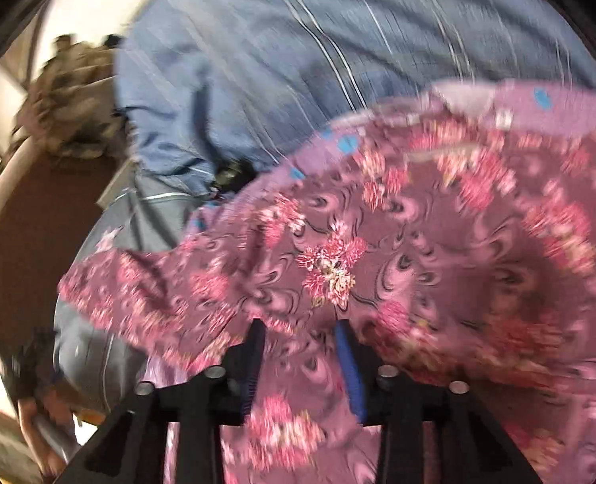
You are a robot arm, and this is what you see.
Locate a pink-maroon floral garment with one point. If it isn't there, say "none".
(x=391, y=247)
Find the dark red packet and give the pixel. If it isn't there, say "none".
none
